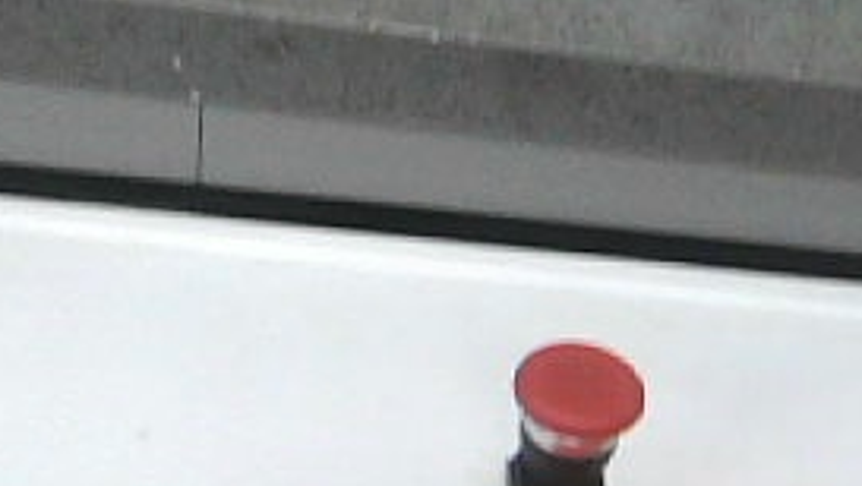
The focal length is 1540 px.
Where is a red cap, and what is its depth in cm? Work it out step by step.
Position in the image: (579, 392)
Endpoints: (519, 399), (642, 399)
Apparent size = 642 − 519 = 123 px
Physical size ≈ 3.6 cm
Distance = focal length × physical size / apparent size = 1540 × 3.6 / 123 = 45.1 cm
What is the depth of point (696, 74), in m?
0.555
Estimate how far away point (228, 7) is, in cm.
53.5
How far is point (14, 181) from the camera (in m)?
0.594
